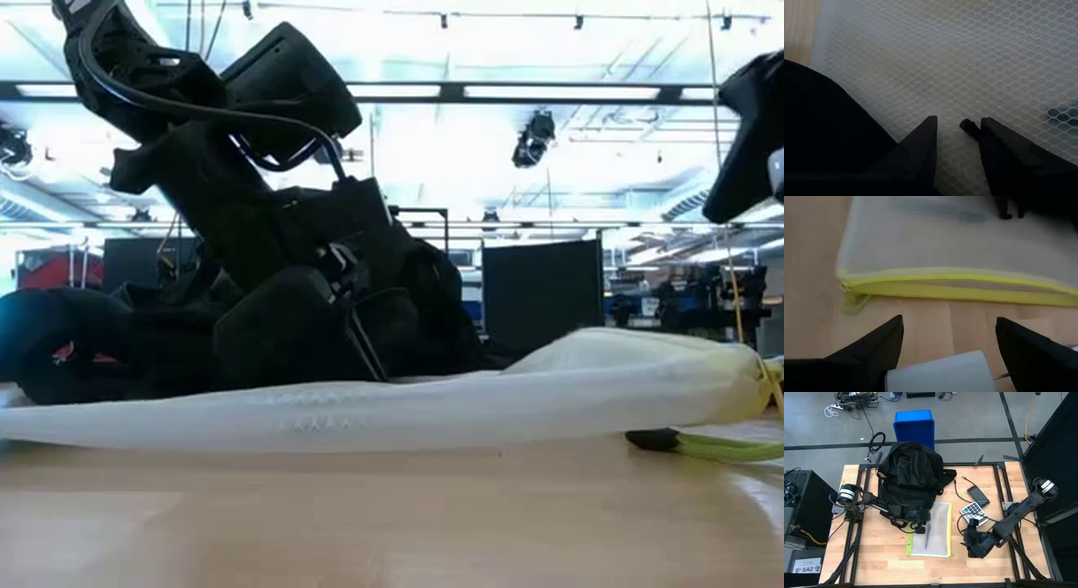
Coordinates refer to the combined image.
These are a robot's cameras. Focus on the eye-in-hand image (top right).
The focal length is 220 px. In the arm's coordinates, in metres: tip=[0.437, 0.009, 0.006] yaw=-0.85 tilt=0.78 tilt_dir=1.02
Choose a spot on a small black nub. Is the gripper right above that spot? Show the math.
Small black nub: pixel (969, 126)
Spot straight below the gripper: (954, 127)
Gap right in the picture ≈ 0.008 m
Gap up in the picture ≈ 0.000 m
Picture right, in the arm's axes = (cos(yaw), sin(yaw)) = (cos(-0.85), sin(-0.85)) = (0.660, -0.751)
Picture up, in the arm's axes = (-sin(yaw), cos(yaw)) = (0.751, 0.660)
Move = gap right · picture right + gap up · picture up = 0.008 · (0.660, -0.751) + 0.000 · (0.751, 0.660) = (0.005, -0.006) m
Goal = tip + move = (0.437, 0.009) + (0.005, -0.006) = (0.442, 0.003) m
Distance to move = √(0.005² + (-0.006)²) = 0.008 m
Lined up (within 0.02 m)? 0.008 < 0.02, so yes
